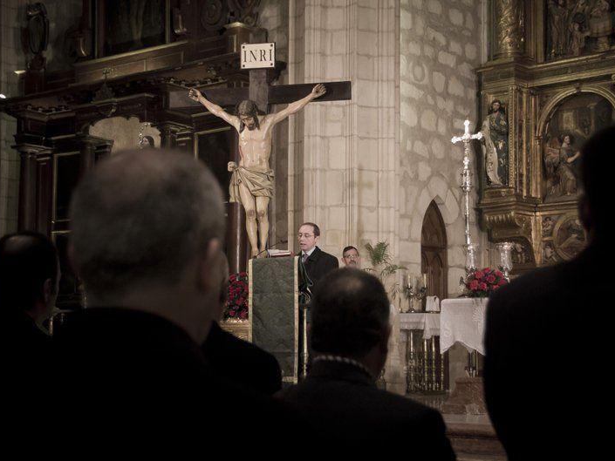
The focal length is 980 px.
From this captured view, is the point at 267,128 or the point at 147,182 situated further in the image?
the point at 267,128

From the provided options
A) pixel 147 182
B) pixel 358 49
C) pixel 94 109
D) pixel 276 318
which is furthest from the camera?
pixel 94 109

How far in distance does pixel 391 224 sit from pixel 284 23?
11.0 feet

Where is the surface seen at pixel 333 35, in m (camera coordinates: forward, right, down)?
(13.56, 0.36, -2.69)

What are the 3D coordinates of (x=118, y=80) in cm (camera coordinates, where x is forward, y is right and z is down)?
(1574, -303, -240)

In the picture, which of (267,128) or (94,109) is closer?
(267,128)

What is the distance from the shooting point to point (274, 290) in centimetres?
1032

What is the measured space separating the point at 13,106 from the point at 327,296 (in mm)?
15874

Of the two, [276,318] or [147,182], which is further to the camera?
[276,318]

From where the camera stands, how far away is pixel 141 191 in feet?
4.71

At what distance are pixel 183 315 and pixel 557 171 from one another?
552 inches

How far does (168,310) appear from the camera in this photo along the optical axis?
1462mm

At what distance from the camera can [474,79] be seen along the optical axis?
51.7ft

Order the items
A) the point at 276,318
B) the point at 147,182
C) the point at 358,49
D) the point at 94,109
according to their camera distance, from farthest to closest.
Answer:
1. the point at 94,109
2. the point at 358,49
3. the point at 276,318
4. the point at 147,182

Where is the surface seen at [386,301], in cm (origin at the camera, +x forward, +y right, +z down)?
(243, 20, 17)

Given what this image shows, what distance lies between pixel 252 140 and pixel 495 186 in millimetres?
4904

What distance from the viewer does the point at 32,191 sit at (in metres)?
17.4

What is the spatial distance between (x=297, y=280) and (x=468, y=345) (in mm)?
2015

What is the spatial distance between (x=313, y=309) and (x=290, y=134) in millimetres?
11453

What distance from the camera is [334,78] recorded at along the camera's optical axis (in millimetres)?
13460

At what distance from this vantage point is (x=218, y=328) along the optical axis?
3055 mm

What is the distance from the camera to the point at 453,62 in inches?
609

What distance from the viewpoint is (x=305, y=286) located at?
10.1 metres
